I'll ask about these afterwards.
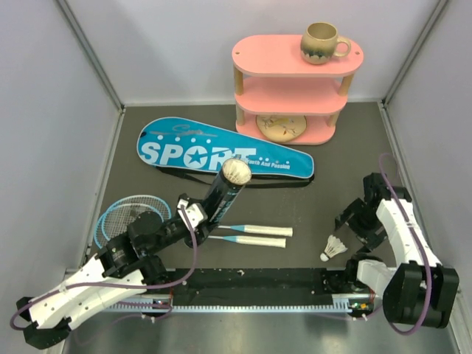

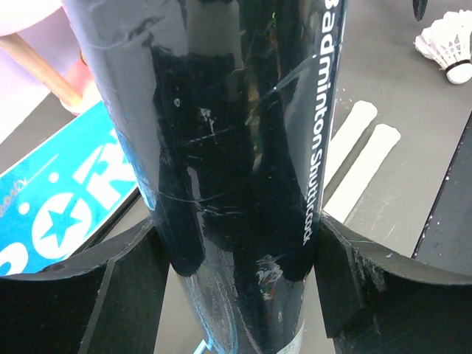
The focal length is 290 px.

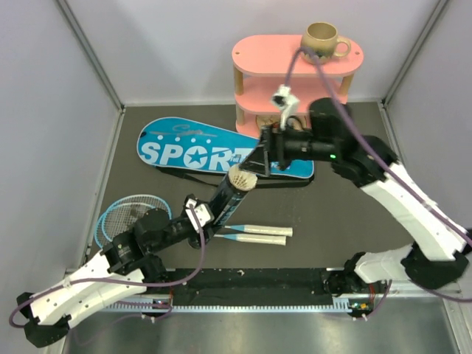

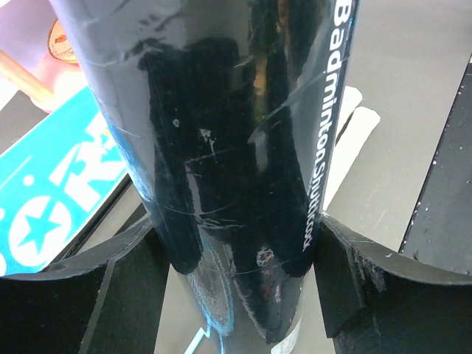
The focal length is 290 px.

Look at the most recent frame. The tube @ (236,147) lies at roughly 7.1 cm from the camera.
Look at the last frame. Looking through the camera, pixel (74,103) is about 45.0 cm away.
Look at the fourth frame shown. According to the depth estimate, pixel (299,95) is 6.8 cm from the camera.
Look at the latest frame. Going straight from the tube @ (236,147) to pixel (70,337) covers 5.8 cm.
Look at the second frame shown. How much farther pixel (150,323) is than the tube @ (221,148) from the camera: 4.0 cm.
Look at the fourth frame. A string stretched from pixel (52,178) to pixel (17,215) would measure 6.9 cm.
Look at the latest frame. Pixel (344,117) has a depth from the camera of 34.8 cm.
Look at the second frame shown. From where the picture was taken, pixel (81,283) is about 6.4 cm away.
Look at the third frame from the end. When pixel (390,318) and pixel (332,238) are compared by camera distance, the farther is pixel (332,238).
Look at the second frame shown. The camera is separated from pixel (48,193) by 44.6 cm.
